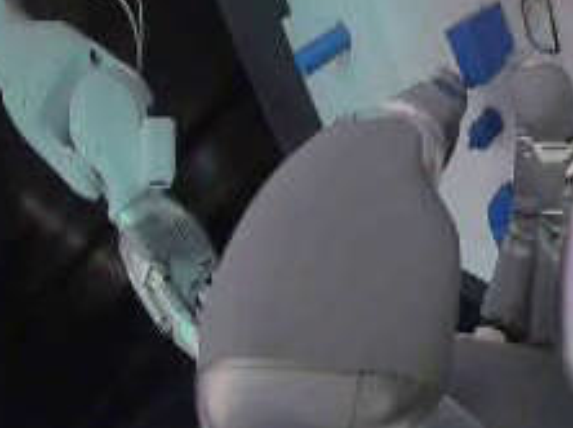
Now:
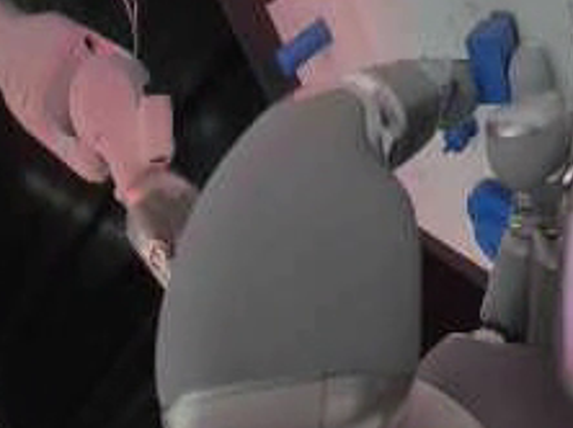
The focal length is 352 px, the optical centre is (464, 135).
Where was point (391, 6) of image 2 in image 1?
[416, 2]
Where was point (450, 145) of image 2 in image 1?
[474, 145]
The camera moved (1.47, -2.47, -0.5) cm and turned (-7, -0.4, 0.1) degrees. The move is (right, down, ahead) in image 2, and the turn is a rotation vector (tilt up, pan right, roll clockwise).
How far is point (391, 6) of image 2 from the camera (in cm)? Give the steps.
Match in image 1: (416, 2)
Lens distortion: too large to triangulate
Estimated depth ≈ 18.3 cm
